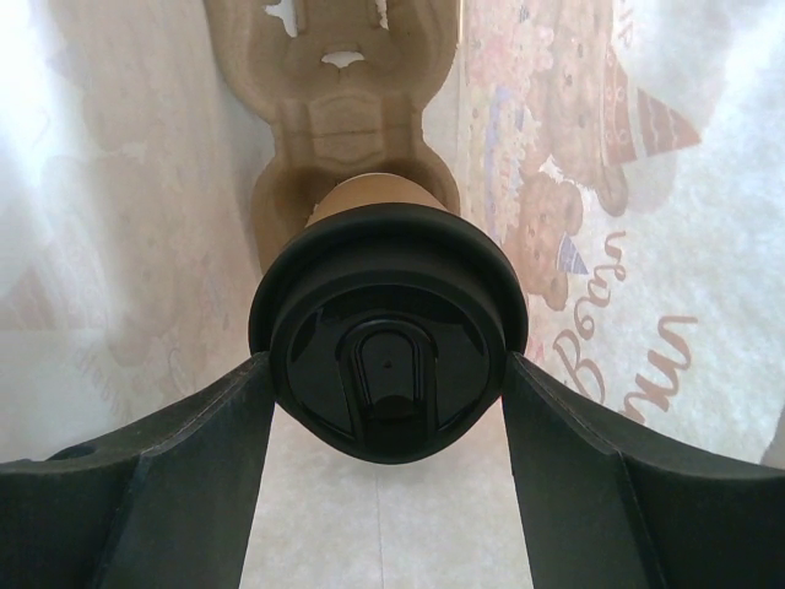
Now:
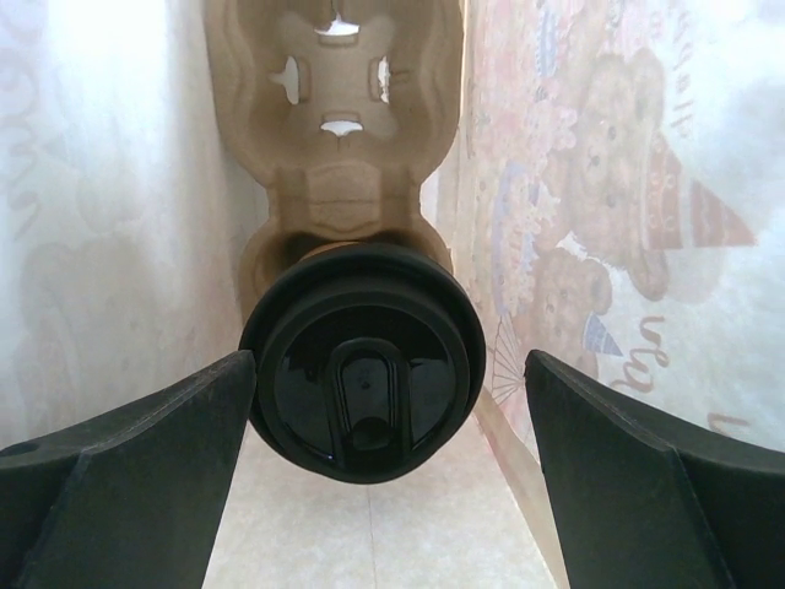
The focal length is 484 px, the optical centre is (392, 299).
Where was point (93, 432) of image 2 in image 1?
on the gripper
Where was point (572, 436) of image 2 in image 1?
on the gripper
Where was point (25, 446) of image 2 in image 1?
on the gripper
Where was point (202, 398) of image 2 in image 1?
on the gripper
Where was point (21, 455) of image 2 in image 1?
on the gripper
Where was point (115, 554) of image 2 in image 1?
on the gripper
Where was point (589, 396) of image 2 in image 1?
on the gripper
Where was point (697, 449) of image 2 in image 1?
on the gripper
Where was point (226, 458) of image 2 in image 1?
on the gripper
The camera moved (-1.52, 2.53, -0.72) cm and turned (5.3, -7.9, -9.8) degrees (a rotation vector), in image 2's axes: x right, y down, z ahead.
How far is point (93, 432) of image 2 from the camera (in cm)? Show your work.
Match in image 1: it moves with the camera, so can't triangulate
Depth ≈ 8.4 cm
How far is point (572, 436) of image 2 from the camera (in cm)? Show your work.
Match in image 1: it moves with the camera, so can't triangulate
Depth ≈ 11.1 cm
